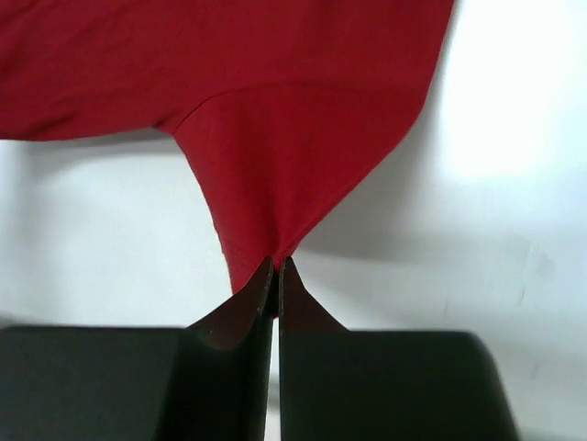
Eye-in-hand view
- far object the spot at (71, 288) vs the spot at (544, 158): The spot at (71, 288).
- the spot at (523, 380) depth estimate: 10.5 in.
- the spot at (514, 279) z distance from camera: 10.4 in.
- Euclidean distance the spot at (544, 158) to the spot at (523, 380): 6.5 in.
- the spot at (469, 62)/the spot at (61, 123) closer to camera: The spot at (469, 62).
